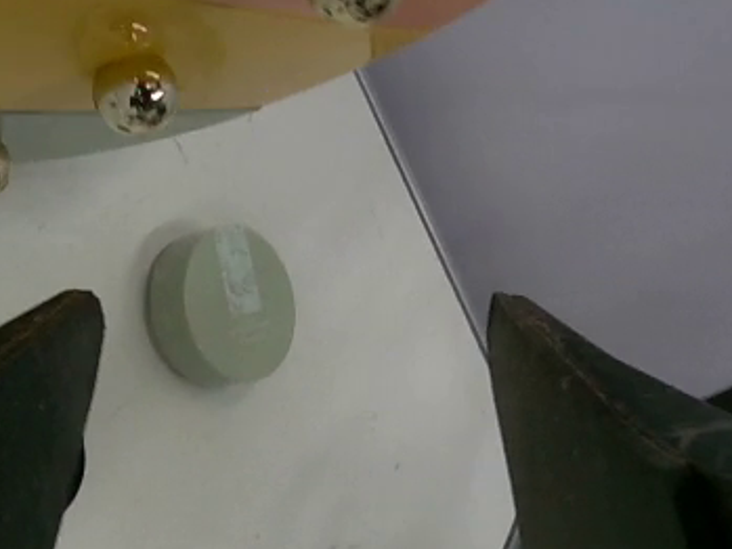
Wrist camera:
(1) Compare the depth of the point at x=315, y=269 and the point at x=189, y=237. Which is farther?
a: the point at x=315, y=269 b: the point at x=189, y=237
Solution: a
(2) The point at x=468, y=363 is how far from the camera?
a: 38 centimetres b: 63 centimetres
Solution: b
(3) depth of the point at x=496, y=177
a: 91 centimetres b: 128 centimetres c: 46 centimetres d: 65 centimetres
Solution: d
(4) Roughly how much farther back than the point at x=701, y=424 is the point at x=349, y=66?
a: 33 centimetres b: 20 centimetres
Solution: b
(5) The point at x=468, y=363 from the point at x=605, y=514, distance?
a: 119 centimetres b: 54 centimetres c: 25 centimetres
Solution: b
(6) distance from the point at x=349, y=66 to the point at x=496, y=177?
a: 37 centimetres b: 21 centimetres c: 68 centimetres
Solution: a
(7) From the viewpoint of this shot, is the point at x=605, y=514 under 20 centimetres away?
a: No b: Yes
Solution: b
